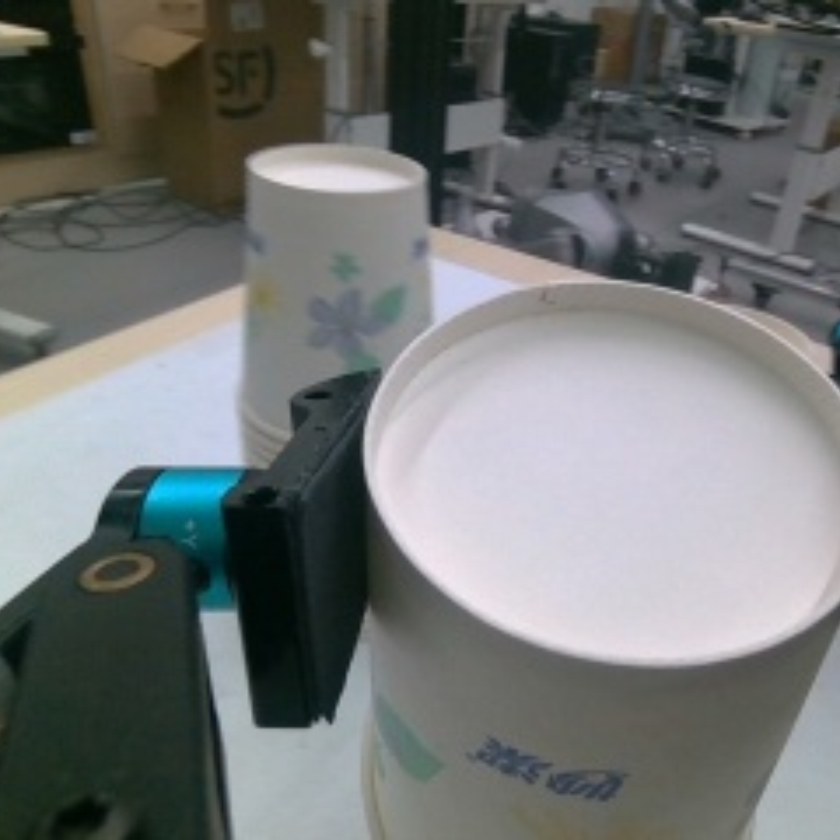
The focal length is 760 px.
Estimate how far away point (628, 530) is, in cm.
7.6
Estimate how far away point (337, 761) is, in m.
0.254
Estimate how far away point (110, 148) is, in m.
2.481
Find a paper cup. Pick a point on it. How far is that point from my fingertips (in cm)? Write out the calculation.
Where the fingertips would meet: at (589, 469), depth ≈ 11.4 cm
Paper cup: at (337, 197), depth ≈ 21.4 cm
Forward = object depth - fingertip depth = 21.4 - 11.4 = 10.0 cm
Right of the fingertips ≈ -6.2 cm
Down from the fingertips ≈ -7.0 cm
Distance = √(forward² + right² + down²) = √(10.0² + (-6.2)² + (-7.0)²) = 13.7 cm
